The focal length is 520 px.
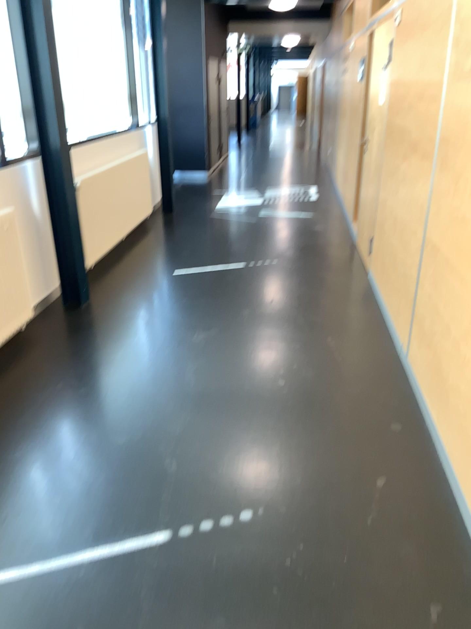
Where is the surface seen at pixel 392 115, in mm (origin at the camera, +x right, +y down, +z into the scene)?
(1114, -1352, 3689)

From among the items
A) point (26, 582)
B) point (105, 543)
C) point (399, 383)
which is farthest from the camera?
point (399, 383)

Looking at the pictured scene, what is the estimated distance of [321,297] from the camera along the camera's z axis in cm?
416

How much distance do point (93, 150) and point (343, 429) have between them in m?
3.55

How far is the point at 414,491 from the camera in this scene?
2168mm

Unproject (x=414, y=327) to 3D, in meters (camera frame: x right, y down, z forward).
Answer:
(0.97, 0.10, 2.81)

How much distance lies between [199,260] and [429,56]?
276 cm

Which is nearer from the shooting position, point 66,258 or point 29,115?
point 29,115

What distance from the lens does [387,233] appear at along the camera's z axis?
372 centimetres

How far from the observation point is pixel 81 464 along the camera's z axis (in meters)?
2.33

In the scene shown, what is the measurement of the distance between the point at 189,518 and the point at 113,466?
1.54ft

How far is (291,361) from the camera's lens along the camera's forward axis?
3203mm

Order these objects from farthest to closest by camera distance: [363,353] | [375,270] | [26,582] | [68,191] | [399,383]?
[375,270] → [68,191] → [363,353] → [399,383] → [26,582]

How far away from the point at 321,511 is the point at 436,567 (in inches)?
17.6

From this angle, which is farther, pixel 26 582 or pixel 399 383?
pixel 399 383

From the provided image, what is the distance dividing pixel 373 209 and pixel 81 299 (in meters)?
2.47

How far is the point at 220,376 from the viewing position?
3.04m

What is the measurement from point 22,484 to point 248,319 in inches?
77.1

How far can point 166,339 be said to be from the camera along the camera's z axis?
137 inches

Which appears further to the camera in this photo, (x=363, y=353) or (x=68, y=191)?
(x=68, y=191)

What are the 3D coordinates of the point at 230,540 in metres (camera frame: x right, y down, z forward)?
(-0.01, 0.86, 1.93)

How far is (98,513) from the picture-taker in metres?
2.06

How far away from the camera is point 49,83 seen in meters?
3.50
